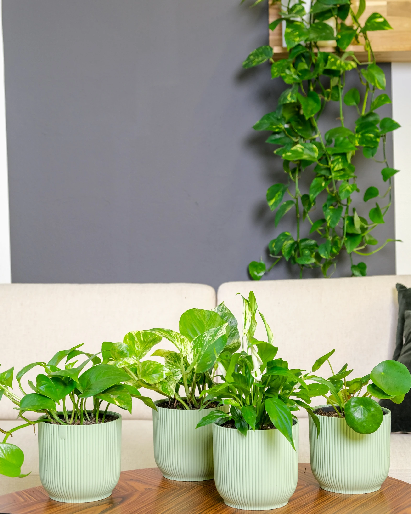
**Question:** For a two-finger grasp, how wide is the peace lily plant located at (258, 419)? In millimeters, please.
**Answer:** 190 mm.

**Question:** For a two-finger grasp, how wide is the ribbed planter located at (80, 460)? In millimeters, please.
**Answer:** 140 mm.

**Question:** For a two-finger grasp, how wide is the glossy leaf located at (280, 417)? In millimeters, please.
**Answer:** 32 mm.

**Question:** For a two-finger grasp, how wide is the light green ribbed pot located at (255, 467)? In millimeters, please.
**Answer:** 145 mm.

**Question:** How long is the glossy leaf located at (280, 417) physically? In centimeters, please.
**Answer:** 8.8 cm.

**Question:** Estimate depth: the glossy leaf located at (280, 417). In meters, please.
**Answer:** 1.176 m.

